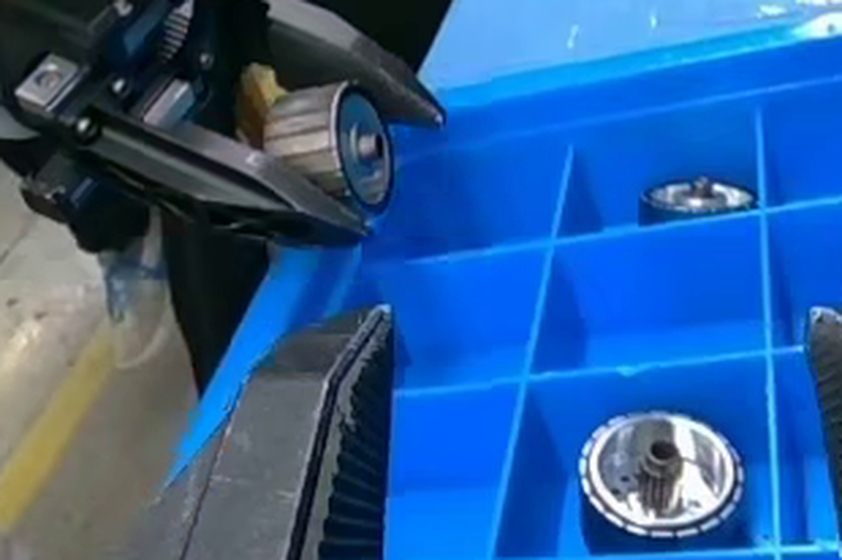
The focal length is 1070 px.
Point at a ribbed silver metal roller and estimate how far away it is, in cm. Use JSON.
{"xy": [324, 129], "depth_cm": 25.3}
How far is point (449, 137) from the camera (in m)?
0.310
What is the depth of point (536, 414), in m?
0.236
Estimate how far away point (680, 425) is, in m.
0.223
